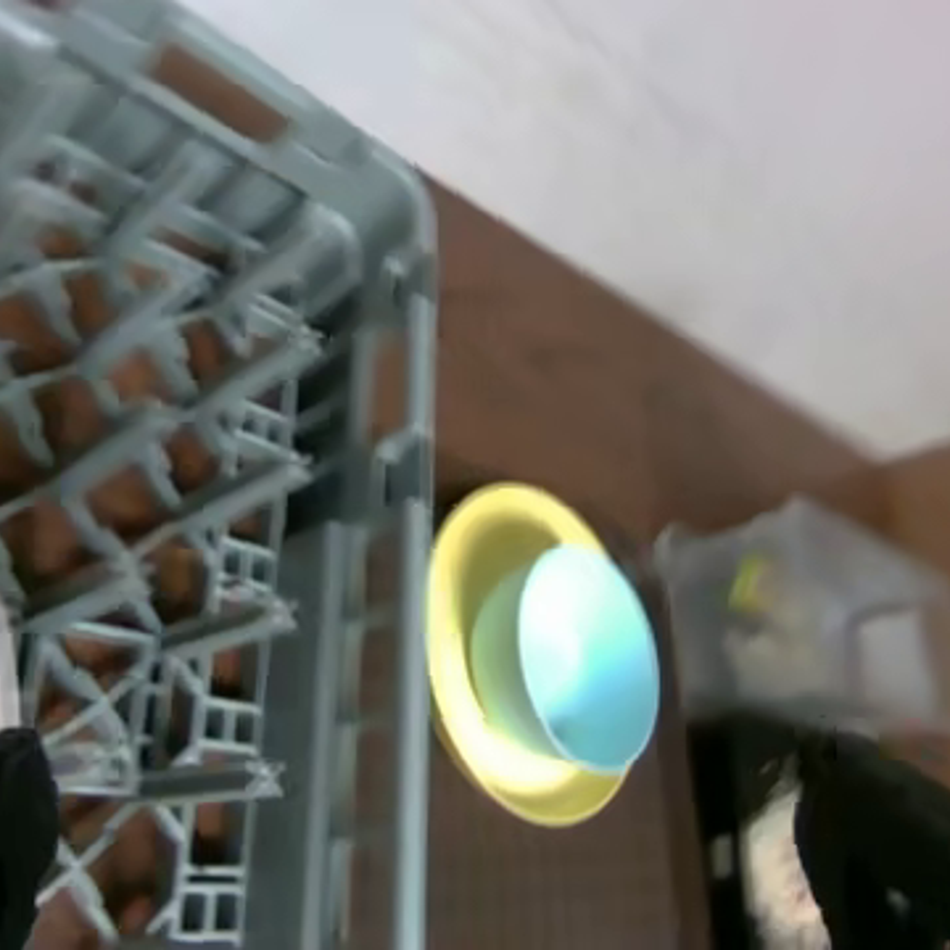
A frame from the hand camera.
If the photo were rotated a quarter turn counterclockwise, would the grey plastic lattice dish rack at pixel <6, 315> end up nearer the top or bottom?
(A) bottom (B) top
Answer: A
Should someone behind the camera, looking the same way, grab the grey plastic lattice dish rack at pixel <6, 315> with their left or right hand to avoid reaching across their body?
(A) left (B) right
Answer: A
